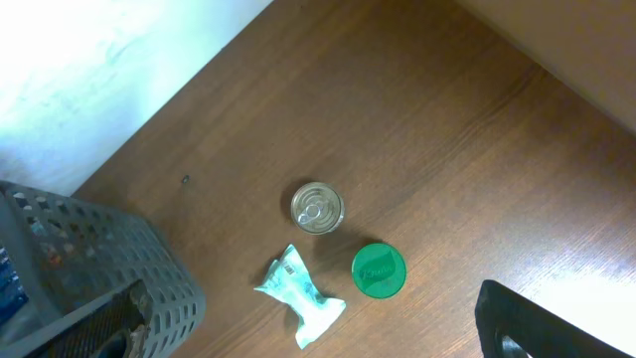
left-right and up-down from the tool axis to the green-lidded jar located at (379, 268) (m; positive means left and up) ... (-0.08, -0.19)
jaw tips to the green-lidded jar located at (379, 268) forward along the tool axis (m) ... 0.24
